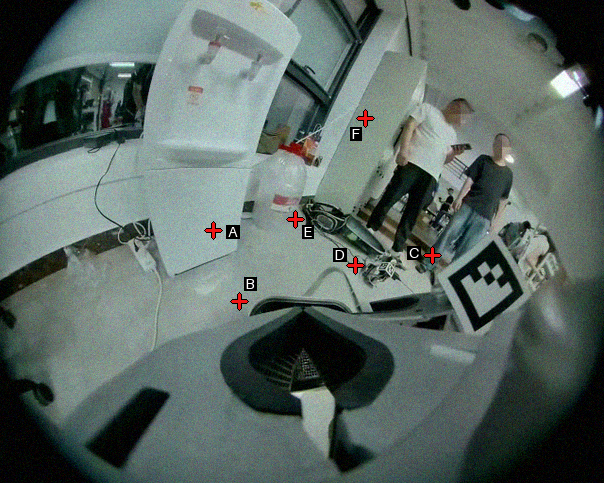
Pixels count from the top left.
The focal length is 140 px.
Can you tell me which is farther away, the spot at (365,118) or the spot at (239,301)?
The spot at (365,118).
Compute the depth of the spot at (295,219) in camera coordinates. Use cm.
Approx. 112.2 centimetres.
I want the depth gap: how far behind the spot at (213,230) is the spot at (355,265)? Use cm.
Approx. 49.9 centimetres.
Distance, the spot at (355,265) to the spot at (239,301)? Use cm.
Approx. 76.8 centimetres.
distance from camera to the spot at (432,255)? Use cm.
Approx. 129.0 centimetres.
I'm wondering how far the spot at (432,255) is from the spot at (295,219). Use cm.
Approx. 160.0 centimetres.
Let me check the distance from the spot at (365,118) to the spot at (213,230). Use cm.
Approx. 149.6 centimetres.
